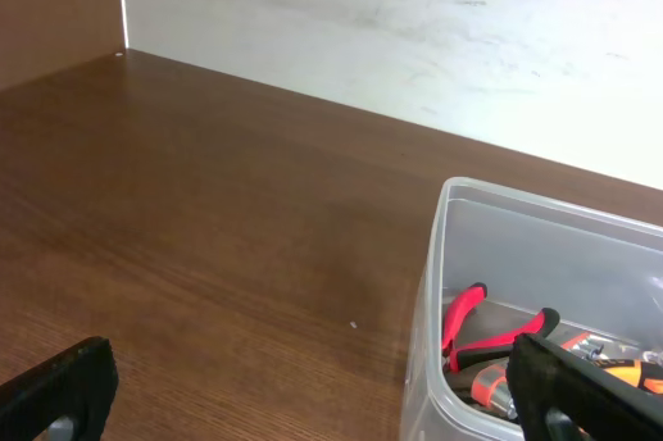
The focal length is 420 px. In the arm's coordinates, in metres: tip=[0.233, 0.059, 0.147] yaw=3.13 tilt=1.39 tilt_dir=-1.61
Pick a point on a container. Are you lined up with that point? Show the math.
Container: at (436, 299)
Going straight down, the gripper lands: below the image
Gap right in the image ≈ 0.070 m
Gap up in the image ≈ 0.081 m
Image right, in the arm's axes = (cos(yaw), sin(yaw)) = (cos(3.13), sin(3.13)) = (-1.000, 0.012)
Image up, in the arm's axes = (-sin(yaw), cos(yaw)) = (-0.012, -1.000)
Move = gap right × image right + gap up × image up = 0.070 × (-1.000, 0.012) + 0.081 × (-0.012, -1.000) = (-0.071, -0.080) m
New position = tip + move = (0.233, 0.059) + (-0.071, -0.080) = (0.162, -0.021) m
Distance to move = √((-0.071)² + (-0.080)²) = 0.107 m
Lined up (within 0.02 m)? 0.107 ≥ 0.02, so no
